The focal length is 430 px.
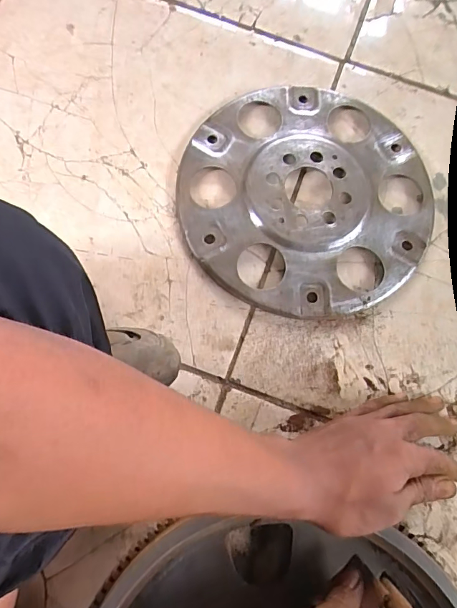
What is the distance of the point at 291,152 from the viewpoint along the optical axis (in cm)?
44.3

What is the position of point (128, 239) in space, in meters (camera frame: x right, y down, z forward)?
(-0.101, -0.065, 0.430)

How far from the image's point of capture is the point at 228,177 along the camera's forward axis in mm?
445

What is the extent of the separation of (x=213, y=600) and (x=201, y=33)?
56.9 centimetres

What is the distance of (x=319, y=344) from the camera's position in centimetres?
41.0

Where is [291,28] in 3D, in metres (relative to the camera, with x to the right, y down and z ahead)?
(0.074, -0.321, 0.497)

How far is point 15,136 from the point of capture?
1.495 feet

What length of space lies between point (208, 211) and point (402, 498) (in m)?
0.30

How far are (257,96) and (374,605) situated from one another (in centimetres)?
47.3

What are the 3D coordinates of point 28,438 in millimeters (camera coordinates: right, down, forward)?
(-70, 47, 149)

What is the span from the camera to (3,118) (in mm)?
462

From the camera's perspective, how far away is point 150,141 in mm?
457

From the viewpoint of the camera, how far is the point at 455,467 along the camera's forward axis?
338 millimetres

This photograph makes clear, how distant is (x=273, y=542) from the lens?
368 millimetres

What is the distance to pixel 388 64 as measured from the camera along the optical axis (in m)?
0.49

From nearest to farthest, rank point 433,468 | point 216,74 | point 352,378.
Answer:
point 433,468
point 352,378
point 216,74

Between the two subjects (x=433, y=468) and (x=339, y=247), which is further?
(x=339, y=247)

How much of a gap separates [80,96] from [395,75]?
35.7 cm

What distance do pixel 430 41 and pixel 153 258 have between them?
1.331ft

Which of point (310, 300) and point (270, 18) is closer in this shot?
point (310, 300)

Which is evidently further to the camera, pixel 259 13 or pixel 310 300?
pixel 259 13

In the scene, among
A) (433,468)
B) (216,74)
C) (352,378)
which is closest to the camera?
(433,468)

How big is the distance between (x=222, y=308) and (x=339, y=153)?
0.21 meters
